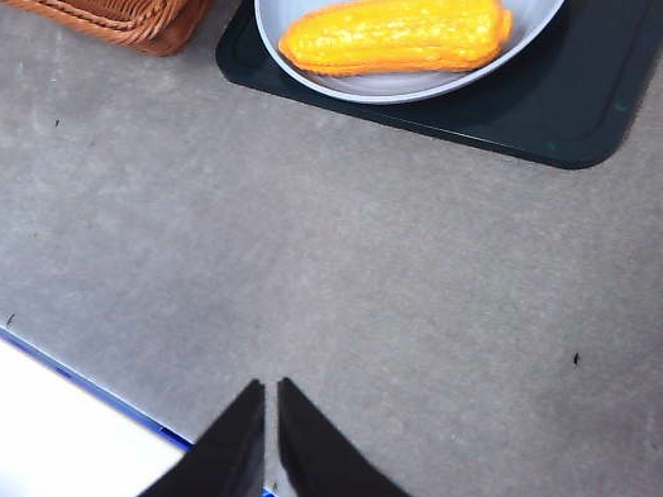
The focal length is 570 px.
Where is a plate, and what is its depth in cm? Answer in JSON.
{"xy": [284, 22], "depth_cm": 38.6}
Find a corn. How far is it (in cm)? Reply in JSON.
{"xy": [397, 28], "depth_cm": 32.4}
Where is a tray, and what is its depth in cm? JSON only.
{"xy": [575, 109], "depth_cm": 31.8}
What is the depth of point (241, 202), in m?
0.368
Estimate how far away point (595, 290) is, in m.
0.286
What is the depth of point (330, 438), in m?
0.092
